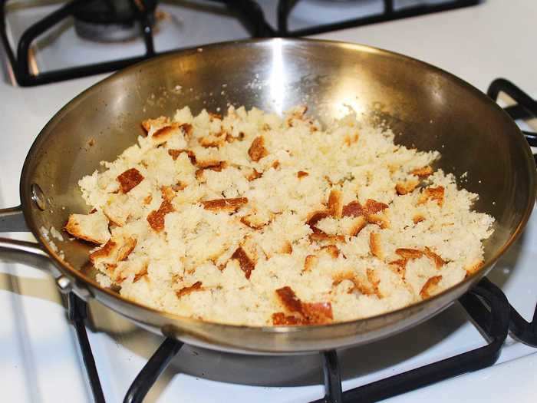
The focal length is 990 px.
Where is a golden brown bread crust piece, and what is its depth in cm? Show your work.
Location: (301, 310)
Edge pixels: (280, 302), (333, 317)
Size in pixels = sqrt((333 - 280)**2 + (317 - 302)**2) = 55 px
Actual size ~ 2.7 cm
Depth = focal length * actual size / size in pixels = 990 * 2.7 / 55 = 48.6 cm
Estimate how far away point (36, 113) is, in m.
0.671
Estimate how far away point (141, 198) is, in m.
0.569
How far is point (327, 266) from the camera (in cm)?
51.2
